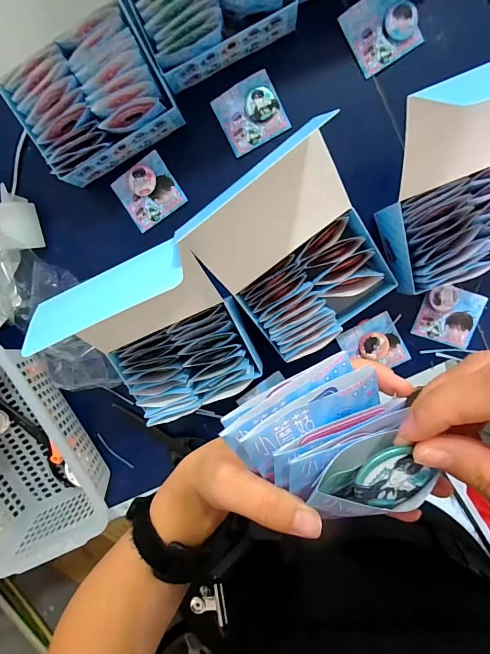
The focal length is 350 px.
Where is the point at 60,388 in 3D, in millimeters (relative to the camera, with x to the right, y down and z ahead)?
(-245, 82, 472)

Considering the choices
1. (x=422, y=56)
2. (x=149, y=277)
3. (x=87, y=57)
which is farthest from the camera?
(x=422, y=56)

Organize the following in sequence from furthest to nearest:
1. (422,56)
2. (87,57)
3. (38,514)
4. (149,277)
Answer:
(38,514) → (422,56) → (87,57) → (149,277)

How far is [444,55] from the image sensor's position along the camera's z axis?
0.383 metres

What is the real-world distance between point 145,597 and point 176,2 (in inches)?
19.69

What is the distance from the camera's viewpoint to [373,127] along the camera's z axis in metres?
0.412

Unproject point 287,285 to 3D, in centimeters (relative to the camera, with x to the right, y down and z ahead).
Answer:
(4.4, -4.3, 37.5)

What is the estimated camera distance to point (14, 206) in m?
0.424

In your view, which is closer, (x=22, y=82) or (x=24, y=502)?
(x=22, y=82)

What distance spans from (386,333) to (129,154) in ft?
1.204

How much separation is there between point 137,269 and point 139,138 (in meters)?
0.187

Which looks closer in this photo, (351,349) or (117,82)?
(117,82)

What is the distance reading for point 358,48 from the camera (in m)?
0.381

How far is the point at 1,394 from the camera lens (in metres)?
0.480

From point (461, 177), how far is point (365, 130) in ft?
0.449

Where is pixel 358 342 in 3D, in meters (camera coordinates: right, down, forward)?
(0.139, 0.019, 0.435)

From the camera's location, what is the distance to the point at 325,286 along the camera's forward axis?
1.211ft

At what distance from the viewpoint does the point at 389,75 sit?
0.389 meters

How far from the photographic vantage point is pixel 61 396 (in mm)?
471

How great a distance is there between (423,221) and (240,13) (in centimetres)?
26.9

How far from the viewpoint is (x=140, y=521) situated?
9.55 inches

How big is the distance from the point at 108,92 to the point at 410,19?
0.320 m
